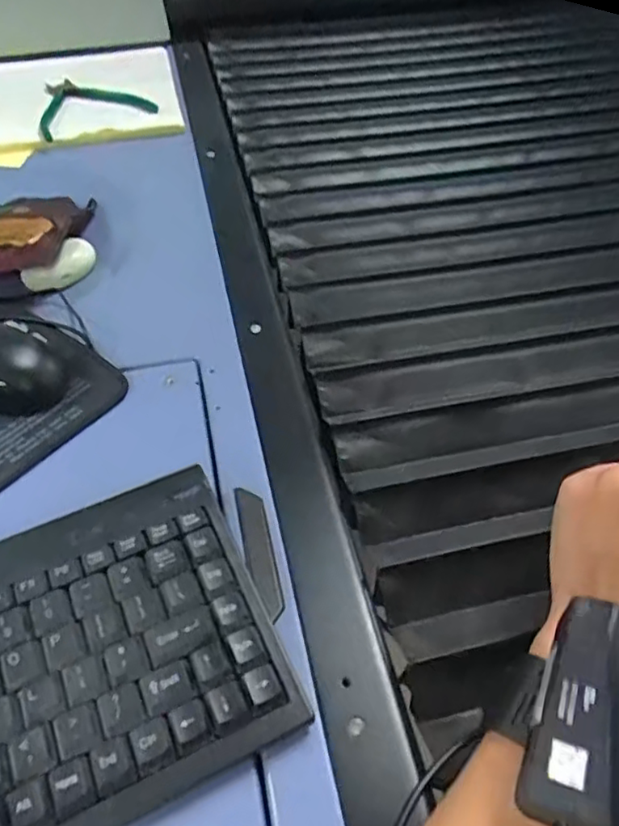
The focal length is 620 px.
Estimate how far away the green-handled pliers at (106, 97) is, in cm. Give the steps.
Edge pixels: (40, 134), (156, 103)
Actual size across the view ≈ 13.2 cm
Size in the image = √((156 − 40)² + (134 − 103)²) = 120 px
Distance = focal length × actual size / size in the image = 620 × 13.2 / 120 = 68.2 cm
